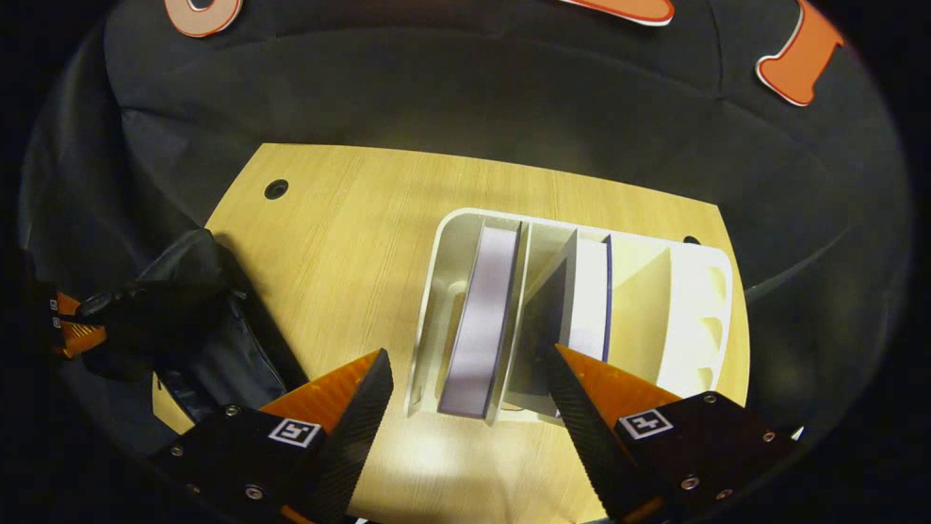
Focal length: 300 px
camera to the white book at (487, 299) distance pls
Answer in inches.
Depth: 7.4 in.
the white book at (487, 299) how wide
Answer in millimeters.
It measures about 29 mm.
